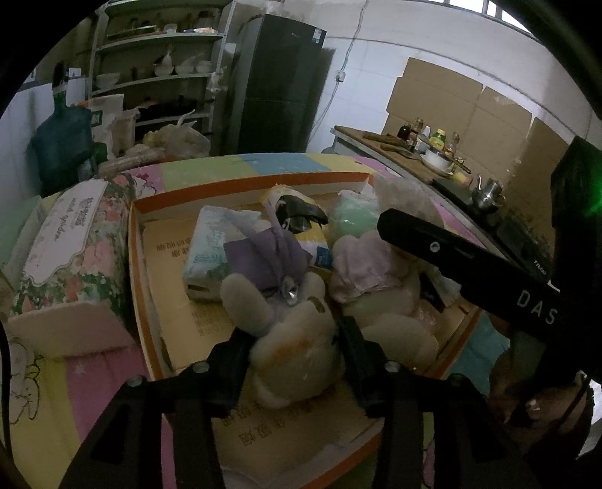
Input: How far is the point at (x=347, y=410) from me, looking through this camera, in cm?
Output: Estimated at 11.2 cm.
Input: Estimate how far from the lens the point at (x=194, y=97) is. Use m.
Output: Somewhere near 1.365 m.
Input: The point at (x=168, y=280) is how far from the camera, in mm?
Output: The point at (x=168, y=280) sits about 147 mm away.
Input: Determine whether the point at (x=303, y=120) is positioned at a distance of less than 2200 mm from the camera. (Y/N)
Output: Y
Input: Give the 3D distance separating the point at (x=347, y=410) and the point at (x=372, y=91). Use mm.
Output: The distance is about 1843 mm.
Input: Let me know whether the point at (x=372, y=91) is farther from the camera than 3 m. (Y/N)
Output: N
